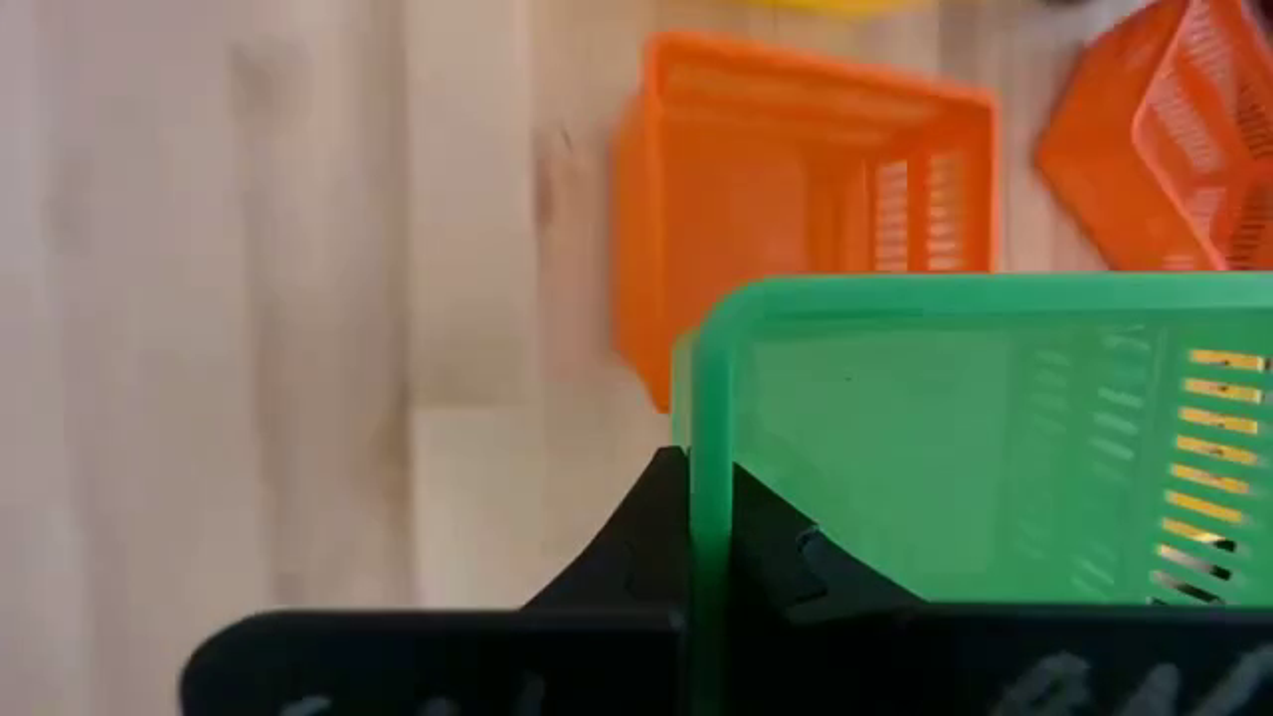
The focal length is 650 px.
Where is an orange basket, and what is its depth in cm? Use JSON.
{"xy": [806, 162], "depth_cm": 27.0}
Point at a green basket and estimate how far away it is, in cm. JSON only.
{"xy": [1005, 424], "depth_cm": 15.8}
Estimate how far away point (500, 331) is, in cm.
22.2
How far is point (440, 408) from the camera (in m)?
0.216
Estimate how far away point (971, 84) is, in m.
0.311
